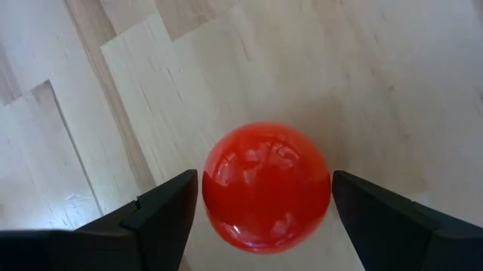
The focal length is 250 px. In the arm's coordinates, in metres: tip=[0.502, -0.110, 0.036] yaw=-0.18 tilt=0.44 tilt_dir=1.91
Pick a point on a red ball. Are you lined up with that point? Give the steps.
Red ball: pixel (267, 176)
Going straight down, the gripper lands at: (266, 180)
Gap right in the picture: about 0.003 m
Gap up in the picture: about 0.004 m
Picture right, in the arm's axes = (cos(yaw), sin(yaw)) = (cos(-0.18), sin(-0.18)) = (0.984, -0.179)
Picture up, in the arm's axes = (-sin(yaw), cos(yaw)) = (0.179, 0.984)
Move = gap right * picture right + gap up * picture up = 0.003 * (0.984, -0.179) + 0.004 * (0.179, 0.984) = (0.004, 0.003) m
Goal = tip + move = (0.502, -0.110) + (0.004, 0.003) = (0.506, -0.107) m
Distance to move = sqrt(0.004^2 + 0.003^2) = 0.005 m
Lined up (within 0.02 m)? 0.005 < 0.02, so yes
